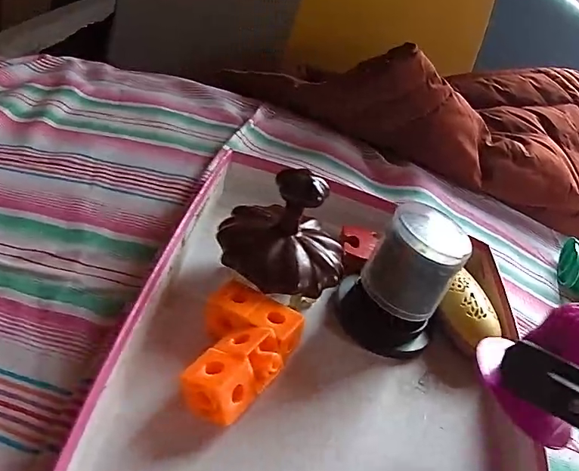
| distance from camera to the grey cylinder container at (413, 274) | 8 inches |
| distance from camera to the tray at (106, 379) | 6 inches |
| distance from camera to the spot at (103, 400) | 6 inches |
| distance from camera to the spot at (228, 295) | 8 inches |
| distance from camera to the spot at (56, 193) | 11 inches |
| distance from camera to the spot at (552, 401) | 5 inches |
